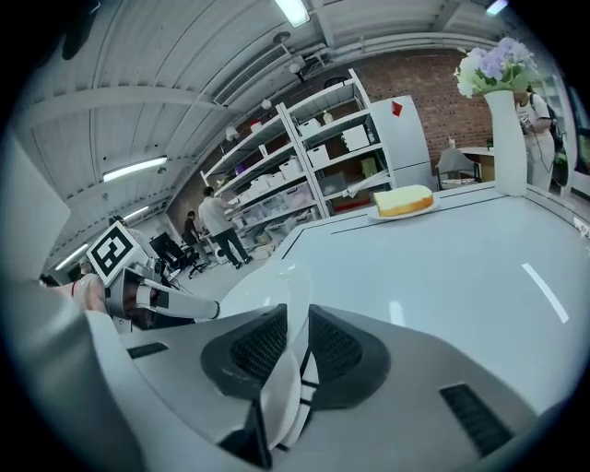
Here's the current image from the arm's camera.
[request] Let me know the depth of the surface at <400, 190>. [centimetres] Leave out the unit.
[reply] 30.3
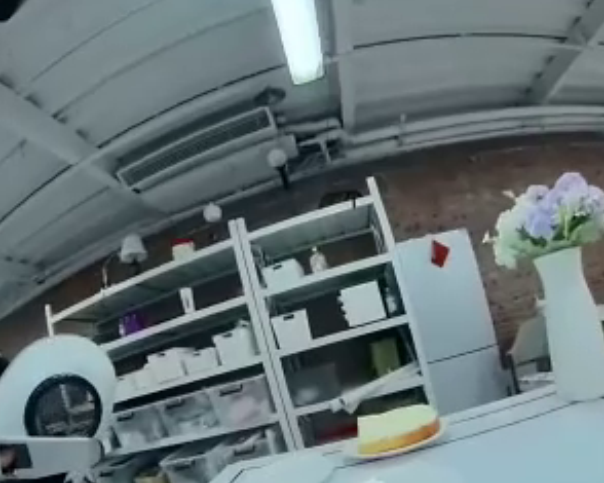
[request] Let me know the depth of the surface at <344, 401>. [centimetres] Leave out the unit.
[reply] 164.2
